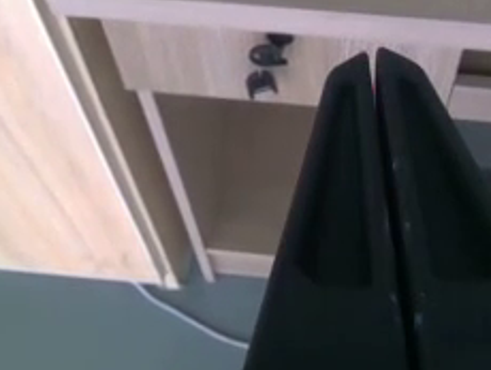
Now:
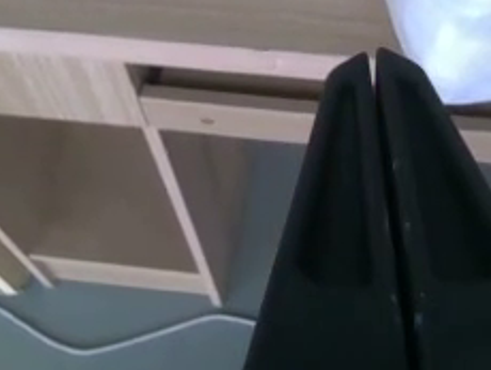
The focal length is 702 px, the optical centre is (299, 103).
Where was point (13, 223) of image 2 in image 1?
[201, 217]
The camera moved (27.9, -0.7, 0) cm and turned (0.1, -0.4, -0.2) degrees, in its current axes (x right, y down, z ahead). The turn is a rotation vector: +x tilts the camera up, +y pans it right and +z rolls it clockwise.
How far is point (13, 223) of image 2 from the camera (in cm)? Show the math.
Match in image 1: (201, 217)
Lens distortion: small
Without the rotation = (201, 217) rotated by (-0.1, 0.4, 0.2) degrees = (206, 218)
Disparity in x = 206 - 13 = 193 px
Pixels from centre = 206 - 299 = -93 px
Depth = (focal length · move right - pixels from centre · move ahead) / disparity = (702 · 27.9 - (-93) · 0) / 193 = (19585.8 - 0) / 193 = 19585.8 / 193 = 101.5 cm
